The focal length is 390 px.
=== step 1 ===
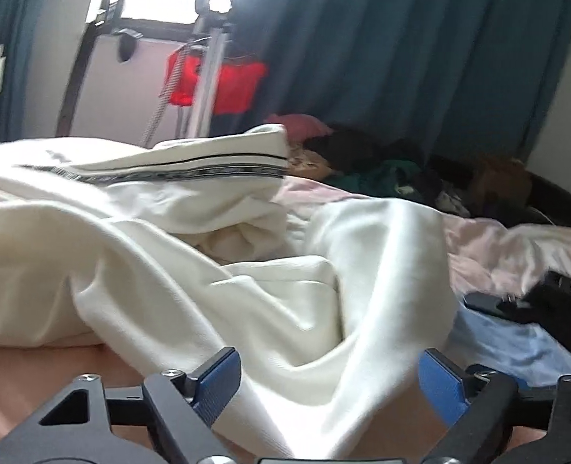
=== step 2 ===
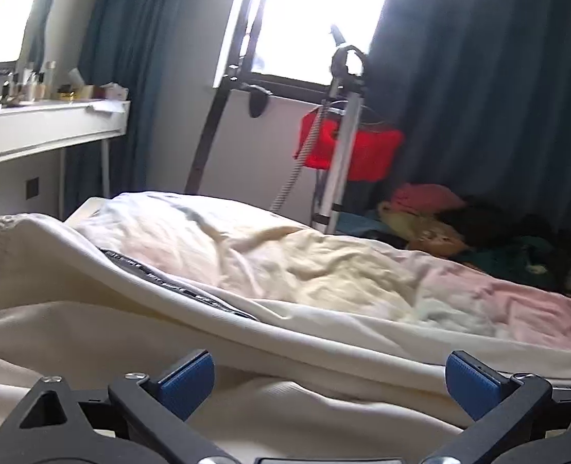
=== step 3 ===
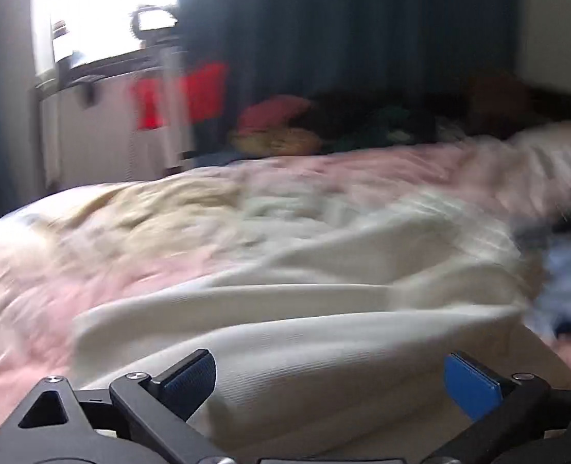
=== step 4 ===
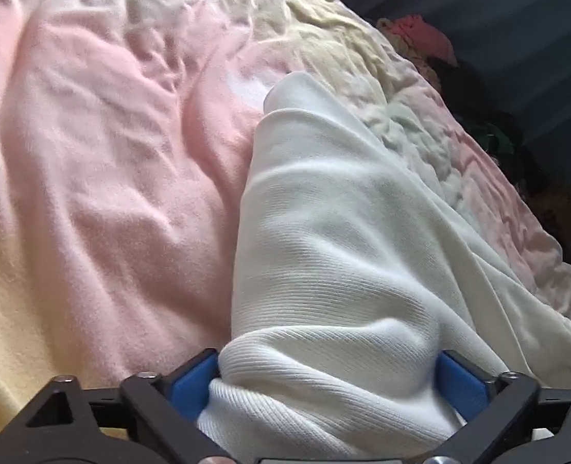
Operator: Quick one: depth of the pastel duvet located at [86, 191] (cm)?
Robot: ~16 cm
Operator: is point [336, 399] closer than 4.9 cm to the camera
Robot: no
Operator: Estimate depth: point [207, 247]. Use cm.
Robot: ~19 cm
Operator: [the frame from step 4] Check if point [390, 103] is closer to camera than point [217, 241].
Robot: no
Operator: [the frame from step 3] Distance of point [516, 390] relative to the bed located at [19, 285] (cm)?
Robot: ~48 cm
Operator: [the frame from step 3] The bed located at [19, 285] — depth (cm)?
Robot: ~38 cm
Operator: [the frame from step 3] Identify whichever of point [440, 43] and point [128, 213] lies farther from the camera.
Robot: point [440, 43]
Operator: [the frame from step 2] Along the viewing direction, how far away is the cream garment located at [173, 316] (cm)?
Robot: ~29 cm
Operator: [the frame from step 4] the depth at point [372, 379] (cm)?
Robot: ~12 cm
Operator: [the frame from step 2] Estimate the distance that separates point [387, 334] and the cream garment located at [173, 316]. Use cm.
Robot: ~25 cm
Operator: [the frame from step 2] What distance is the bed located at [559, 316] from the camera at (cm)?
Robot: ~54 cm
